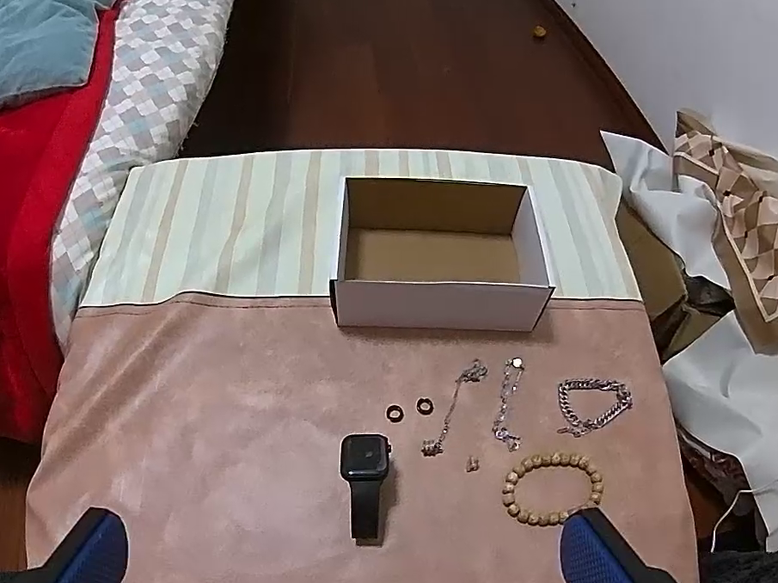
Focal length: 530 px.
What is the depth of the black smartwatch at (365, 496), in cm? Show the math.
Physical span ≈ 8.2 cm
Opposite edges: (365, 433), (365, 544)
Span in the image = 544 - 433 = 111 px
Depth = focal length × physical span / span in the image = 530 × 8.2 / 111 = 39.2 cm
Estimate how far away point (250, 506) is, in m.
0.398
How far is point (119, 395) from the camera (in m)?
0.442
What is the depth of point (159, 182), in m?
0.576
